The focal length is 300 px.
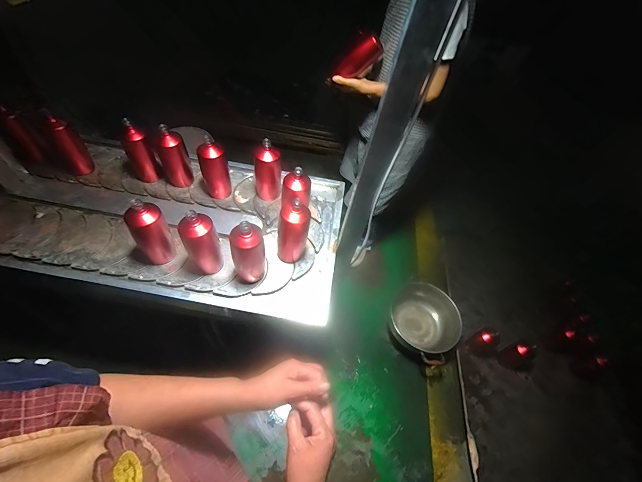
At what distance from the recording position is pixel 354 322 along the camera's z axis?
146.5 cm

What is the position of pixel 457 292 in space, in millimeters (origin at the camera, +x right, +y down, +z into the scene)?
(723, 275, 1567)

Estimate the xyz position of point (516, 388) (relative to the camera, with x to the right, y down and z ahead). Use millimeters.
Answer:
(866, 650, 1307)

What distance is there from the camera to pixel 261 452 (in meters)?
1.160

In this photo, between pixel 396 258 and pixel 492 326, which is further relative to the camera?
pixel 396 258

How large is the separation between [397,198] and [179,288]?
1.493m

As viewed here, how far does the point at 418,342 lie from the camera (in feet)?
4.598

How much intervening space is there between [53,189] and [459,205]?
1.799 metres

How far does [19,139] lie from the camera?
3.009 feet

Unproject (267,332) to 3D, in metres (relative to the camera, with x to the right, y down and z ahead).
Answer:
(-0.249, 0.427, 1.376)

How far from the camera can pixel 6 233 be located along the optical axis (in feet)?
2.605

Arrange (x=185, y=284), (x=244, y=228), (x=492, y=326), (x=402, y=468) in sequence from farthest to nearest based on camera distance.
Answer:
1. (x=492, y=326)
2. (x=402, y=468)
3. (x=185, y=284)
4. (x=244, y=228)

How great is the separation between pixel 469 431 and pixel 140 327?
1340 millimetres

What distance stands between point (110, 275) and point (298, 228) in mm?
507

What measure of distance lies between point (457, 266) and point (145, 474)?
5.420 ft

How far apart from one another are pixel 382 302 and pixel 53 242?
1.256 metres

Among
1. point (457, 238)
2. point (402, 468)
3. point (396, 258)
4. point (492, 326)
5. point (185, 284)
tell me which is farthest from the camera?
point (396, 258)

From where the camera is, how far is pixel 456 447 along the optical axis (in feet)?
3.985

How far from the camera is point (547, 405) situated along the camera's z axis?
1275 millimetres

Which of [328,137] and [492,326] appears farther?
[328,137]

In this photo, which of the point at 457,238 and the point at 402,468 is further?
the point at 457,238

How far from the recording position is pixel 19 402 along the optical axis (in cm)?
17.7

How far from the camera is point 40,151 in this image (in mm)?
972
